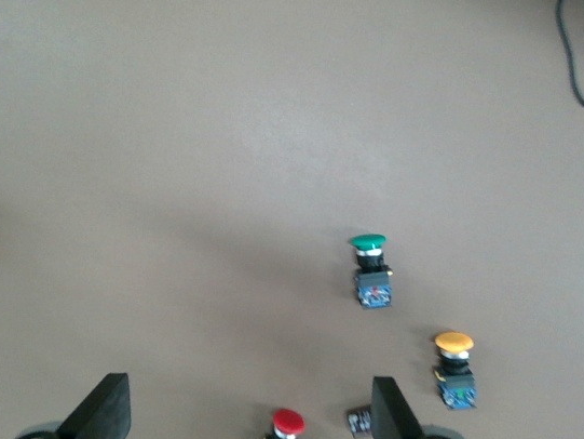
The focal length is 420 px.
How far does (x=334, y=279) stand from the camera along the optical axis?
48.6 cm

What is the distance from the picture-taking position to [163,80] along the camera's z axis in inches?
18.89

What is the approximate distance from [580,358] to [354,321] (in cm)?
26.3

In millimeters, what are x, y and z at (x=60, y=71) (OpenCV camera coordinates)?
(-269, -172, 483)

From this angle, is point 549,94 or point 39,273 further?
point 39,273

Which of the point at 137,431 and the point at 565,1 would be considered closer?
the point at 565,1

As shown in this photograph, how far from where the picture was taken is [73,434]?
0.360 feet

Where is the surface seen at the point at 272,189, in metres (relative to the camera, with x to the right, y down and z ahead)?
(-0.023, -0.034, 0.482)

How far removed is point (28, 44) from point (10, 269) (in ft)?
0.881

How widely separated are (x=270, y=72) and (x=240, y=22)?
0.216ft

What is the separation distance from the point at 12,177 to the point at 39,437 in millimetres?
483

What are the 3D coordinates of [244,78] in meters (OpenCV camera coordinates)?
(-0.054, -0.159, 0.476)

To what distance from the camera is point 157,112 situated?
48.2cm

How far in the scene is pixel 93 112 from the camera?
1.590ft

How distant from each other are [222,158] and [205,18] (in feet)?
0.514

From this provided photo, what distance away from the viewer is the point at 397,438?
11.4 cm

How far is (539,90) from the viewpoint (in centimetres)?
46.5

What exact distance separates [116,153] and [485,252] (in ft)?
1.449

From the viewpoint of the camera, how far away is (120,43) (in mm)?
479

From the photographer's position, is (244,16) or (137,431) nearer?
(244,16)

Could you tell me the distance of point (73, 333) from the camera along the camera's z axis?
502 mm
